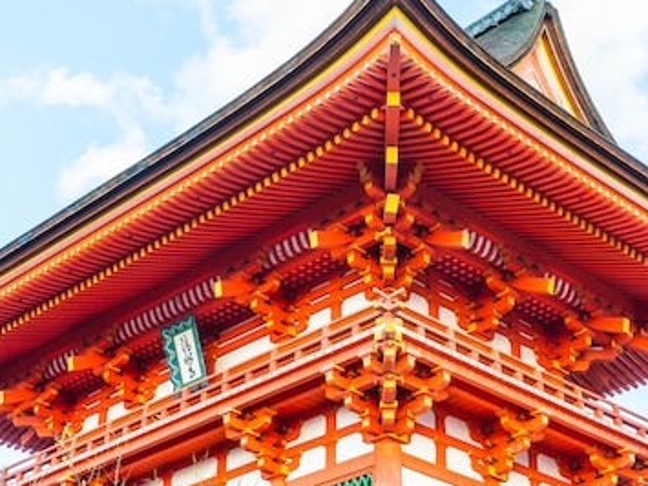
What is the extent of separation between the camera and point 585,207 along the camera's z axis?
14.1m

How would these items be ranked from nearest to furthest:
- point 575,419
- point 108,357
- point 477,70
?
point 477,70 < point 575,419 < point 108,357

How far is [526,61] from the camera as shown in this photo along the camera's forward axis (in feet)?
59.3

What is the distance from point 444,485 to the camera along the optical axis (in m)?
13.4

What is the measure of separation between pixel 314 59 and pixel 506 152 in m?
2.53

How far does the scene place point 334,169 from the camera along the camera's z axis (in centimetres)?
1336

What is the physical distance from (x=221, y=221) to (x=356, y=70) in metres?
3.37

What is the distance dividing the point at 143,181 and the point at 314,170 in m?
2.10

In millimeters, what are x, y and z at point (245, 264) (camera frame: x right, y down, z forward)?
(-978, 260, 14920)

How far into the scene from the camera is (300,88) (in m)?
12.2

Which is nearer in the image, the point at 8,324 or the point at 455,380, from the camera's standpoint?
the point at 455,380

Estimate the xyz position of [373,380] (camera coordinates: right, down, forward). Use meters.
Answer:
(0.51, 1.44, 12.53)

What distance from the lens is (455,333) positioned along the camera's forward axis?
14.4 metres

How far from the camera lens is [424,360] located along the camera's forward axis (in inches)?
495

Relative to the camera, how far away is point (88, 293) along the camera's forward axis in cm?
1597

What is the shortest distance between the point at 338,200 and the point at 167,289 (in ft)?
10.4

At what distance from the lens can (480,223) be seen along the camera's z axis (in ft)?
47.0

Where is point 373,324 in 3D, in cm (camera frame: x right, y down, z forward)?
(52, 86, 1273)

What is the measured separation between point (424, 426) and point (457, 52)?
14.0 feet

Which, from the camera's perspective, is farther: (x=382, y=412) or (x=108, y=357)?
(x=108, y=357)

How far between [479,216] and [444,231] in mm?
796

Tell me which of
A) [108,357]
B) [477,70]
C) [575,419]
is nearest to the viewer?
[477,70]

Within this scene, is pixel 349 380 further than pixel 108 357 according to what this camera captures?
No
